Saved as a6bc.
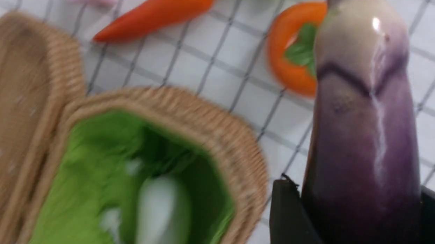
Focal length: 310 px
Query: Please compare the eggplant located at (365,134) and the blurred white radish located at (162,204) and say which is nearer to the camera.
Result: the eggplant
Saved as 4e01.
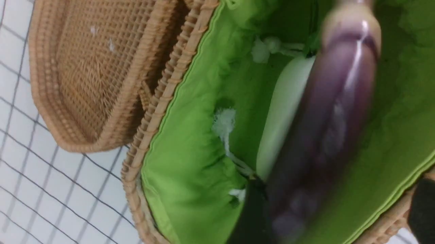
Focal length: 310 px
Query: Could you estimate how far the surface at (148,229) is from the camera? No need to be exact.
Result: around 24cm
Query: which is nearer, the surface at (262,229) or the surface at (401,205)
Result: the surface at (262,229)
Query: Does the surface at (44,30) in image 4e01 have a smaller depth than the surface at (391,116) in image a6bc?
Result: no
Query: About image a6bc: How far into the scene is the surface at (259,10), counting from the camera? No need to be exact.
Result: around 33cm
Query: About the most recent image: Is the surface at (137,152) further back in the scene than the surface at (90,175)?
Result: no
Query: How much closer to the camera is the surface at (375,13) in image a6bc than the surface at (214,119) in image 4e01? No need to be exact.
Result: 20cm
